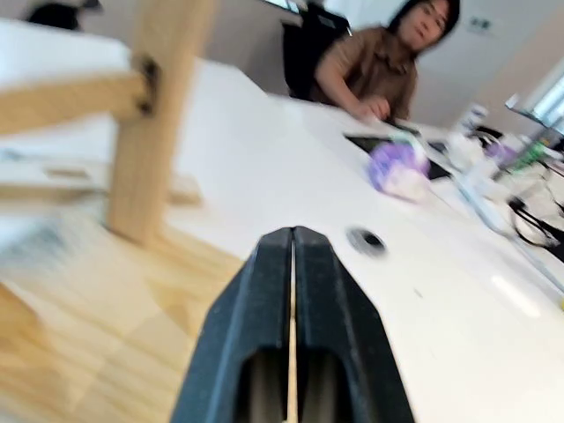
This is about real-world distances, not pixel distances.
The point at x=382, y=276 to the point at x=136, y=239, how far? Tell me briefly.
Just about 25.2 cm.
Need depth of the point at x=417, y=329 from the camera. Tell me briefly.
26.1 cm or so.
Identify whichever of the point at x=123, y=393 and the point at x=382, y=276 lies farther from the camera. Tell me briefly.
The point at x=382, y=276 sits farther back.
